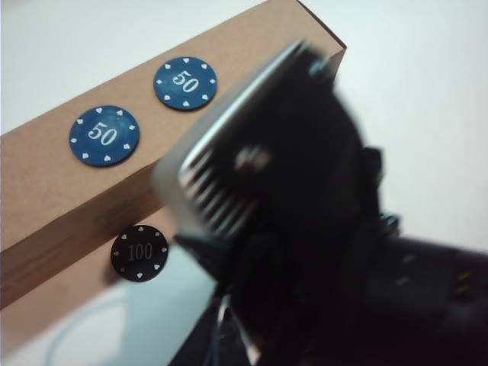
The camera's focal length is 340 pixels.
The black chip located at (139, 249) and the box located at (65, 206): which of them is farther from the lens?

black chip

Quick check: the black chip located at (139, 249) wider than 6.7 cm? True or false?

false

